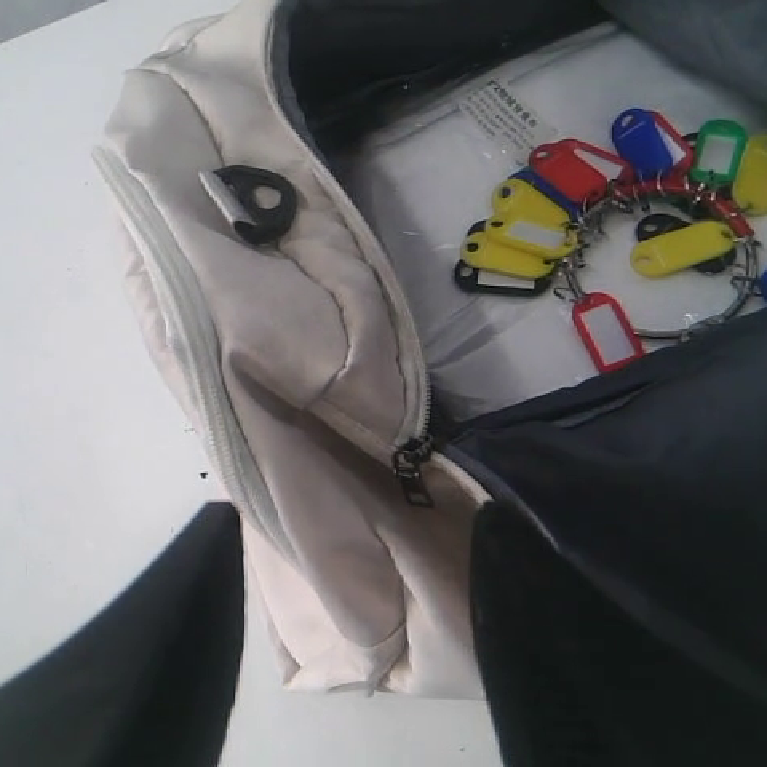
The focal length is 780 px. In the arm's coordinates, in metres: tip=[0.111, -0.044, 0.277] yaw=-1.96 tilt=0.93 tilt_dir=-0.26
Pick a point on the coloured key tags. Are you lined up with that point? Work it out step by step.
Coloured key tags: at (620, 210)
Going straight down, the gripper lands at: (456, 752)
Gap right in the picture ~ 0.105 m
Gap up in the picture ~ 0.241 m
Picture right, in the arm's axes = (cos(yaw), sin(yaw)) = (cos(-1.96), sin(-1.96)) = (-0.379, -0.925)
Picture up, in the arm's axes = (-sin(yaw), cos(yaw)) = (0.925, -0.379)
Move = gap right * picture right + gap up * picture up = 0.105 * (-0.379, -0.925) + 0.241 * (0.925, -0.379) = (0.183, -0.188) m
Target = tip + move = (0.111, -0.044) + (0.183, -0.188) = (0.294, -0.232) m
Distance to move = sqrt(0.183**2 + (-0.188)**2) = 0.262 m
Lined up (within 0.02 m)? 0.262 >= 0.02, so no
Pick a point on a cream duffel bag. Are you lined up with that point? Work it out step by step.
Cream duffel bag: at (302, 306)
Going straight down, the gripper lands at: (456, 752)
Gap right in the picture ~ -0.034 m
Gap up in the picture ~ 0.119 m
Picture right, in the arm's axes = (cos(yaw), sin(yaw)) = (cos(-1.96), sin(-1.96)) = (-0.379, -0.925)
Picture up, in the arm's axes = (-sin(yaw), cos(yaw)) = (0.925, -0.379)
Move = gap right * picture right + gap up * picture up = -0.034 * (-0.379, -0.925) + 0.119 * (0.925, -0.379) = (0.123, -0.014) m
Target = tip + move = (0.111, -0.044) + (0.123, -0.014) = (0.234, -0.058) m
Distance to move = sqrt(0.123**2 + (-0.014)**2) = 0.124 m
Lined up (within 0.02 m)? 0.124 >= 0.02, so no
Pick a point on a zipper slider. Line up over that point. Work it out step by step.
Zipper slider: at (411, 464)
Going straight down, the gripper lands at: (456, 752)
Gap right in the picture ~ -0.003 m
Gap up in the picture ~ 0.078 m
Picture right, in the arm's axes = (cos(yaw), sin(yaw)) = (cos(-1.96), sin(-1.96)) = (-0.379, -0.925)
Picture up, in the arm's axes = (-sin(yaw), cos(yaw)) = (0.925, -0.379)
Move = gap right * picture right + gap up * picture up = -0.003 * (-0.379, -0.925) + 0.078 * (0.925, -0.379) = (0.073, -0.027) m
Target = tip + move = (0.111, -0.044) + (0.073, -0.027) = (0.184, -0.071) m
Distance to move = sqrt(0.073**2 + (-0.027)**2) = 0.078 m
Lined up before moving (within 0.02 m)? 0.078 >= 0.02, so no
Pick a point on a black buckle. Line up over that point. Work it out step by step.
Black buckle: at (256, 198)
Going straight down, the gripper lands at: (456, 752)
Gap right in the picture ~ -0.056 m
Gap up in the picture ~ 0.178 m
Picture right, in the arm's axes = (cos(yaw), sin(yaw)) = (cos(-1.96), sin(-1.96)) = (-0.379, -0.925)
Picture up, in the arm's axes = (-sin(yaw), cos(yaw)) = (0.925, -0.379)
Move = gap right * picture right + gap up * picture up = -0.056 * (-0.379, -0.925) + 0.178 * (0.925, -0.379) = (0.186, -0.016) m
Target = tip + move = (0.111, -0.044) + (0.186, -0.016) = (0.297, -0.060) m
Distance to move = sqrt(0.186**2 + (-0.016)**2) = 0.187 m
Lined up before moving (within 0.02 m)? 0.187 >= 0.02, so no
